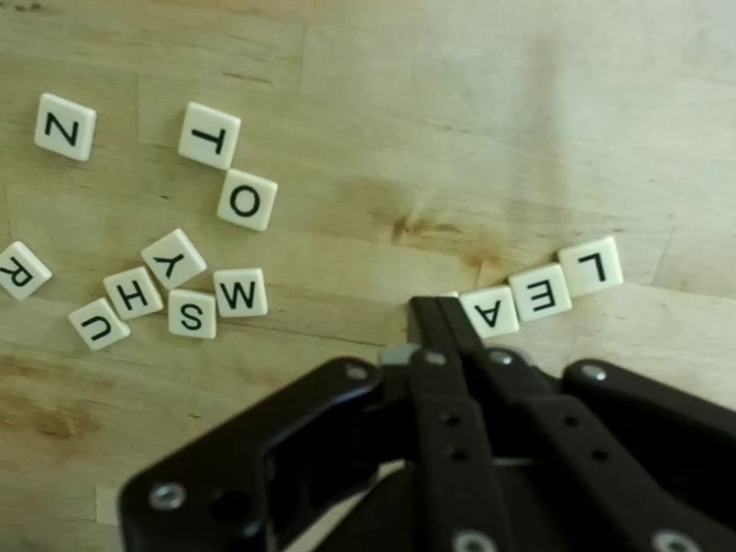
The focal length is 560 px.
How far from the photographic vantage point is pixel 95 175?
202mm

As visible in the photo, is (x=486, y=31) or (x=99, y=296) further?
(x=99, y=296)

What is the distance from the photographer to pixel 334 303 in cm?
21.8

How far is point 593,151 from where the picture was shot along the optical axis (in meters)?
0.19

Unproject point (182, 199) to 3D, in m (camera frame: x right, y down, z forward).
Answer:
(-0.069, -0.028, 0.205)

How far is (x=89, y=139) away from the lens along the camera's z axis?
19.5 cm

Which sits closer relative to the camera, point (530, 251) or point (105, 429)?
point (530, 251)

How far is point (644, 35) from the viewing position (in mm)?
181

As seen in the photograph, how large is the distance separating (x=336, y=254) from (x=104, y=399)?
12.4cm

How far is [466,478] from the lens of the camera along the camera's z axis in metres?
0.08

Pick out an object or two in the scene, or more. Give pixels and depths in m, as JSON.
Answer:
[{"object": "letter tile", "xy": [491, 312], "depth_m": 0.213}, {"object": "counter", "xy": [333, 146], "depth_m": 0.196}]

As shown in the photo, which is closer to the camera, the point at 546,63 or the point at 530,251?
the point at 546,63

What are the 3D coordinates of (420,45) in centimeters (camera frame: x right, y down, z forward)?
(1.7, -7.4, 18.3)

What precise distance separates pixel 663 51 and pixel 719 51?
0.054ft

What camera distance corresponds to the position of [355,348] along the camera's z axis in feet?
0.74

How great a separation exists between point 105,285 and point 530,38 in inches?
6.91

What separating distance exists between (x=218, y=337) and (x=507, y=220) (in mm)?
121

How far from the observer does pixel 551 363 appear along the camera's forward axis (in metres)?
0.23
